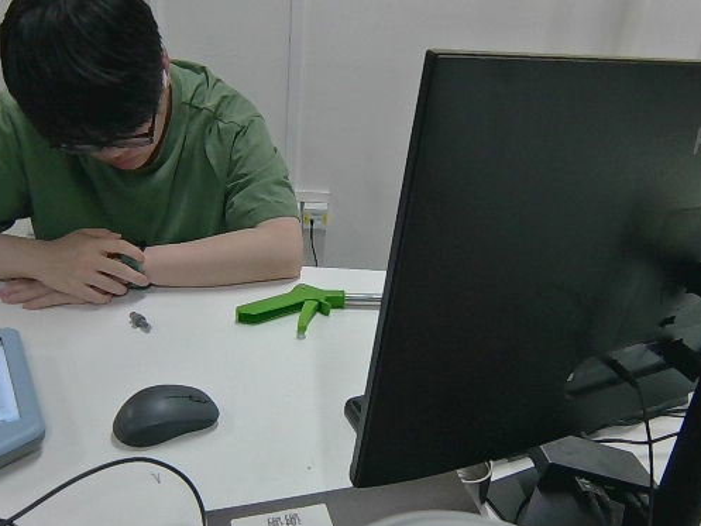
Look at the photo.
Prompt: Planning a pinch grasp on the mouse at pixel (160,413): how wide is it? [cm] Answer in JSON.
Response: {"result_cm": 5.9}

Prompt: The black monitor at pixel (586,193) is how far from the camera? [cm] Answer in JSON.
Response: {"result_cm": 41.6}

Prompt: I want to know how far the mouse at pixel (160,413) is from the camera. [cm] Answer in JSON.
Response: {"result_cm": 69.1}

